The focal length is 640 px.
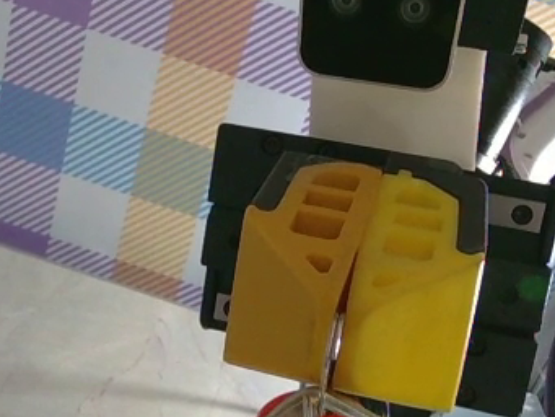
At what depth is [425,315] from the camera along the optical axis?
11.4 centimetres

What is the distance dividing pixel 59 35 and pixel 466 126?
0.65 meters

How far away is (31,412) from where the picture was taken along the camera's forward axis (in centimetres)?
51.8

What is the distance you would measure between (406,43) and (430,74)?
1.1 cm

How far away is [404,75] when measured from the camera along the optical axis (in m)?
0.17

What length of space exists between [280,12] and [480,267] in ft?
2.04

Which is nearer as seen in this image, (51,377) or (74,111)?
(51,377)

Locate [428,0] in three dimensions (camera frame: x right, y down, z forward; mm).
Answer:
(39, -53, 164)

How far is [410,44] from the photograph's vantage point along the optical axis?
170mm

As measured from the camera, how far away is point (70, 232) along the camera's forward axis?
816 millimetres

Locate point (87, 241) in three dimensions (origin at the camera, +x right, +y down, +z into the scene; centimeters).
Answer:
(-24.0, 4.3, 81.7)

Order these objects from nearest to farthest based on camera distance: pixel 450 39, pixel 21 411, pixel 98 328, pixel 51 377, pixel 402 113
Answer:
pixel 450 39, pixel 402 113, pixel 21 411, pixel 51 377, pixel 98 328

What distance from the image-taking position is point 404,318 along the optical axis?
0.11 m

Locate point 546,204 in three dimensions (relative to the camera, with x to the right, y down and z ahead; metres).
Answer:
(0.077, -0.001, 0.180)

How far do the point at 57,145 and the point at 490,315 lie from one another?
2.279ft

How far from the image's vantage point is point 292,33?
707 mm

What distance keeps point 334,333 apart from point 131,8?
679mm

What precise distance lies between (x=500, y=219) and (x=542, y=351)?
66.6cm

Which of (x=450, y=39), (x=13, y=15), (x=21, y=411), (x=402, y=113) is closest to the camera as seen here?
(x=450, y=39)

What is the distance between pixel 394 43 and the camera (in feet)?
0.56

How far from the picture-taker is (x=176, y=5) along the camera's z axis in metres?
0.71

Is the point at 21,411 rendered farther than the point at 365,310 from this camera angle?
Yes

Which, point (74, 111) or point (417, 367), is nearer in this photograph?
point (417, 367)
